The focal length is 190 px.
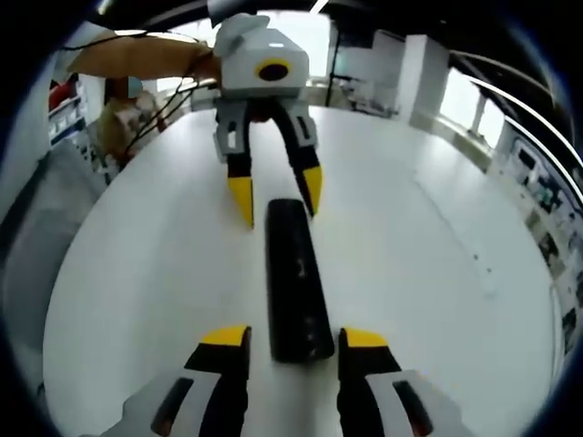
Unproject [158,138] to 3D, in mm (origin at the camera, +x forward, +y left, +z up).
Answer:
(379, 357, 254)

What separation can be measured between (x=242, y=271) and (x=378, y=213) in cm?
16.9

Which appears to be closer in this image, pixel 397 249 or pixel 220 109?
pixel 220 109

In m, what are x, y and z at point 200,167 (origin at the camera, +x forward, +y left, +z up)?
(0.266, 0.143, 0.103)

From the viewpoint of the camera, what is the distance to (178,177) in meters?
0.248

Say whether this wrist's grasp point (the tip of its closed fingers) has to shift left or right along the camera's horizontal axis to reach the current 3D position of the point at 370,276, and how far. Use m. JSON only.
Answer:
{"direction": "right", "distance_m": 0.059}

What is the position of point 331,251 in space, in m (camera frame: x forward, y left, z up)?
(0.176, -0.036, -0.017)

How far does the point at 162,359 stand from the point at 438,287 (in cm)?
25.9

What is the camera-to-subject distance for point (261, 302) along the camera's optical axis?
14.0 centimetres

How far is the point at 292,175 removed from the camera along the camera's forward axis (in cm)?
25.8

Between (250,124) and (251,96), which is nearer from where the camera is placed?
(251,96)

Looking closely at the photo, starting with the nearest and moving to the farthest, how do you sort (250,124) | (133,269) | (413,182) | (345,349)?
(345,349)
(133,269)
(413,182)
(250,124)

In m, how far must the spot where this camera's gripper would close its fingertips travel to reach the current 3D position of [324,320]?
0.013

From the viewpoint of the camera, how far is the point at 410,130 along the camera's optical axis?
589mm

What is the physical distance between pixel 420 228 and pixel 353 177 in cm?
12.0

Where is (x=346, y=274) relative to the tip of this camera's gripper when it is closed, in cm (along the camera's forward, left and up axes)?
(3.4, -3.6, 2.0)

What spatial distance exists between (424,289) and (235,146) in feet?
0.743

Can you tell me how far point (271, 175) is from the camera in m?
0.255

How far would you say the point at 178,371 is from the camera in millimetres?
51

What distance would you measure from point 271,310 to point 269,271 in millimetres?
36

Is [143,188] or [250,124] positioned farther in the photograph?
[250,124]

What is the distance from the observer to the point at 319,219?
0.203 meters

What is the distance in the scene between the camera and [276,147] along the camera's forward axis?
32.0 centimetres

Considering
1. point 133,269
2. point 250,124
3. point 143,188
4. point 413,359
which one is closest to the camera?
point 413,359

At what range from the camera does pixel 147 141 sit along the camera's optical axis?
0.817 meters

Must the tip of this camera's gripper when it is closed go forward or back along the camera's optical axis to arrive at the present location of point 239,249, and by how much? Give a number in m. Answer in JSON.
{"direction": "forward", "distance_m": 0.043}

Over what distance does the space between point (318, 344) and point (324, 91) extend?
2.182 meters
